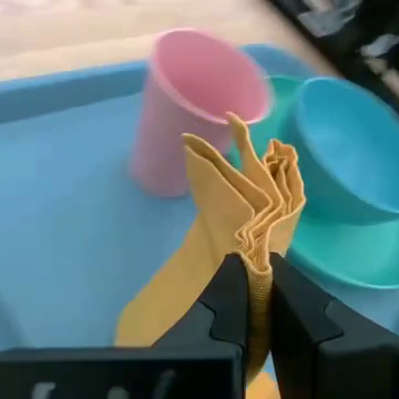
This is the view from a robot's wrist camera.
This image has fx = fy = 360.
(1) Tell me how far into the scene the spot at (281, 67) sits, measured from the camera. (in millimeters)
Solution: Its depth is about 467 millimeters.
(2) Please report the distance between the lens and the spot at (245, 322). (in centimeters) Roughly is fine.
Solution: About 7 centimeters.
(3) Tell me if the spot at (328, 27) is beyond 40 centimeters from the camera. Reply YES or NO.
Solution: YES
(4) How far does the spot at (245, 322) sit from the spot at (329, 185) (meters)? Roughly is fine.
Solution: Best guess: 0.22 meters.
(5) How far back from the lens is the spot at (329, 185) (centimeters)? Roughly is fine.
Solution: The camera is 27 centimeters from the spot at (329, 185).
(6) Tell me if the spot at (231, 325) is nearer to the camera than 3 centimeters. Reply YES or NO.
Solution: NO
